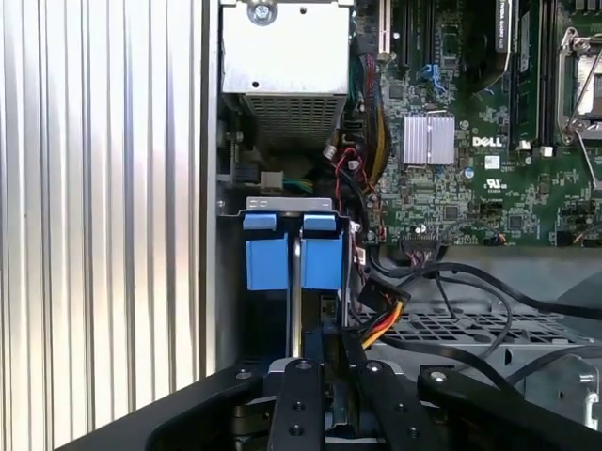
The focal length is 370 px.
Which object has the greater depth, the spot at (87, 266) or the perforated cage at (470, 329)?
spot at (87, 266)

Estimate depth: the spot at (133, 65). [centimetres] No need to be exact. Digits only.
34

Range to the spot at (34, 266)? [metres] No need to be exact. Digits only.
0.34

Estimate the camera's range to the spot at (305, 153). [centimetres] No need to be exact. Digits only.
32

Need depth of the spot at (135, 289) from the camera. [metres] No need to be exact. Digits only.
0.34

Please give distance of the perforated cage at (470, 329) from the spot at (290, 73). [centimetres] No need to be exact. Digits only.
23

